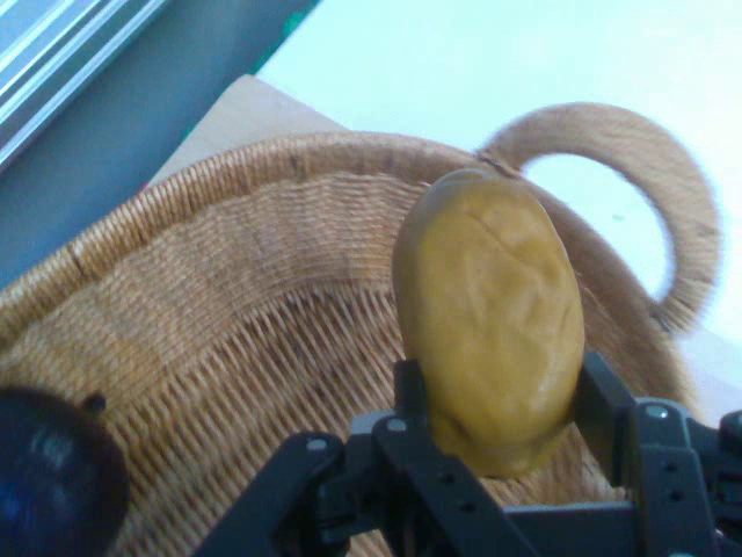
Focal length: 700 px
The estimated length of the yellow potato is 0.080 m.
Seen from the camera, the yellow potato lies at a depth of 0.164 m.
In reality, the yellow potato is 0.044 m wide.
